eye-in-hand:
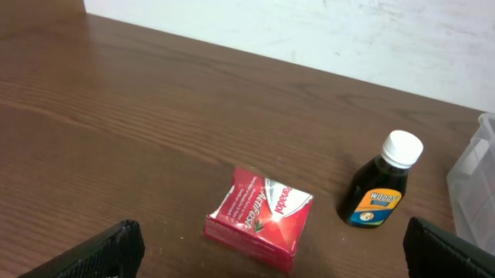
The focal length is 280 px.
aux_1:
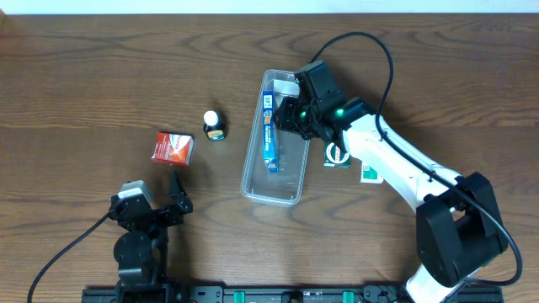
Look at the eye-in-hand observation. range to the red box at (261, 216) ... 24.7 cm
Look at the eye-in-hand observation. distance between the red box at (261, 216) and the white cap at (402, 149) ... 13.5 cm
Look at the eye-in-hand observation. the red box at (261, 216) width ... 7.5 cm
